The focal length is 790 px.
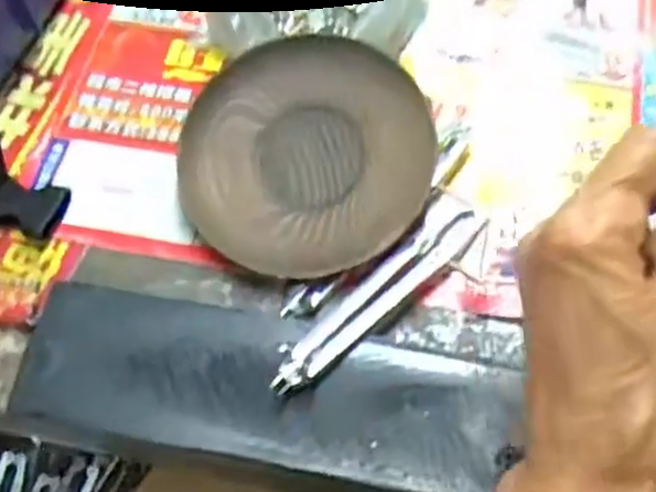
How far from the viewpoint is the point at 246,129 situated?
375 millimetres

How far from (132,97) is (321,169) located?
0.380 ft

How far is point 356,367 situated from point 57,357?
0.122 metres

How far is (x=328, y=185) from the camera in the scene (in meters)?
0.362

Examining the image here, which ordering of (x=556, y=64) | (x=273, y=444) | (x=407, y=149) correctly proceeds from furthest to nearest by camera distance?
1. (x=556, y=64)
2. (x=407, y=149)
3. (x=273, y=444)

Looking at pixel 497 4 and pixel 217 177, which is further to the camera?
pixel 497 4

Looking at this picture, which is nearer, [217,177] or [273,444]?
[273,444]

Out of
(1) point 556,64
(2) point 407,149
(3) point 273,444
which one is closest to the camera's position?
(3) point 273,444

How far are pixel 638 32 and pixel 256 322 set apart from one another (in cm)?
25.0

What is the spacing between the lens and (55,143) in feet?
1.314

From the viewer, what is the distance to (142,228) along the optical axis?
0.373 metres

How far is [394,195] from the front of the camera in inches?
13.82

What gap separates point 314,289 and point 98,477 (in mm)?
268

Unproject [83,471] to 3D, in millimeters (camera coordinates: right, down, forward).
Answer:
(-159, 146, 518)

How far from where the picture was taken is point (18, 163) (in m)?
0.393

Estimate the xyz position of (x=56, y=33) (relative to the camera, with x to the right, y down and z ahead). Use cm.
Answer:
(-14.9, -11.6, 43.8)

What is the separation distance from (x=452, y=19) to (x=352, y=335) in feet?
0.635

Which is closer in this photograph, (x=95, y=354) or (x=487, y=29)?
(x=95, y=354)

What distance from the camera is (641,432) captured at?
200 millimetres

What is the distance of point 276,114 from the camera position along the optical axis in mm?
377

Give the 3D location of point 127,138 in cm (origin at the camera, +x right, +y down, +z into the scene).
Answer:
(-10.1, -5.4, 40.0)

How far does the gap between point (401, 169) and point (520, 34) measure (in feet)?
0.396

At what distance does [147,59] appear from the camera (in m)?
0.423
